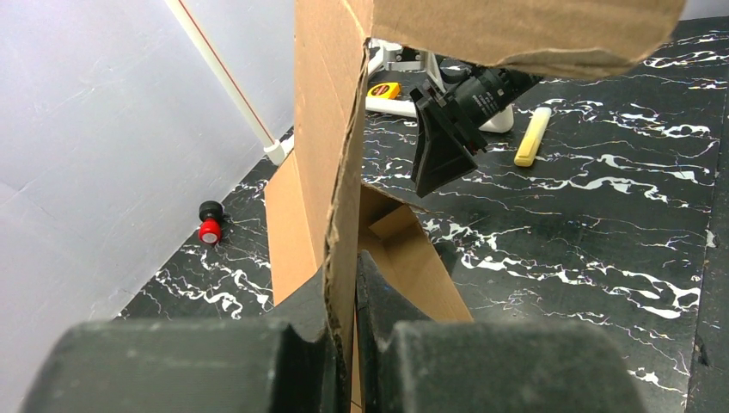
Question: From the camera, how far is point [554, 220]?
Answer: 43.5 cm

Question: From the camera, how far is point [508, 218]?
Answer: 45.9 cm

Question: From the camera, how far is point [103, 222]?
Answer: 58.0 cm

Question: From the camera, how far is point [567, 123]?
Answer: 53.0 cm

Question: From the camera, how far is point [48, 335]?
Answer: 54.8 cm

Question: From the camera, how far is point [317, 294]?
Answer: 9.4 cm

